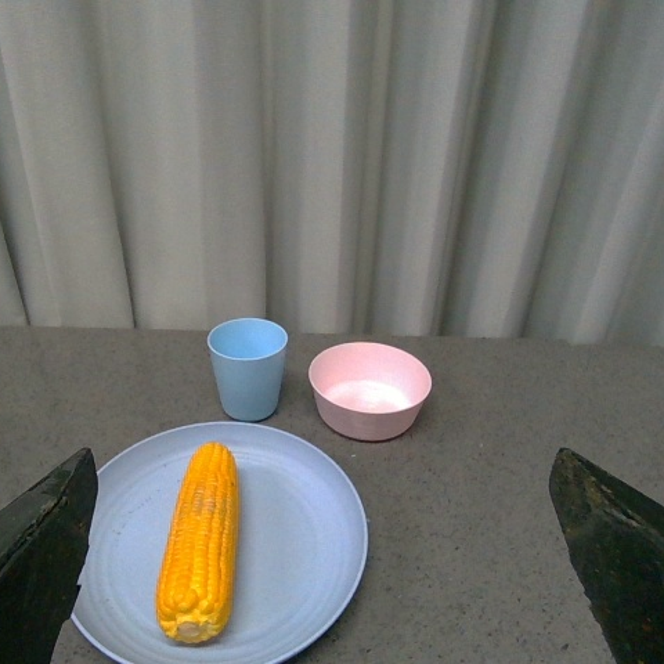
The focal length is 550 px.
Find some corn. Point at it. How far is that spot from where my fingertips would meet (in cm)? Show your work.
Where the fingertips would meet: at (311, 462), depth ≈ 10.0 cm
Corn: at (194, 588), depth ≈ 33.7 cm
Forward = object depth − fingertip depth = 33.7 − 10.0 = 23.7 cm
Right of the fingertips ≈ -5.3 cm
Down from the fingertips ≈ 13.1 cm
Total distance = √(forward² + right² + down²) = √(23.7² + (-5.3)² + 13.1²) = 27.6 cm
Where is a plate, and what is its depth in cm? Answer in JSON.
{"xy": [302, 549], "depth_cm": 41.5}
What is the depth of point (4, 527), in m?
0.08
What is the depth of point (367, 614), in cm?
37.4
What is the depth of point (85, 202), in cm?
62.8
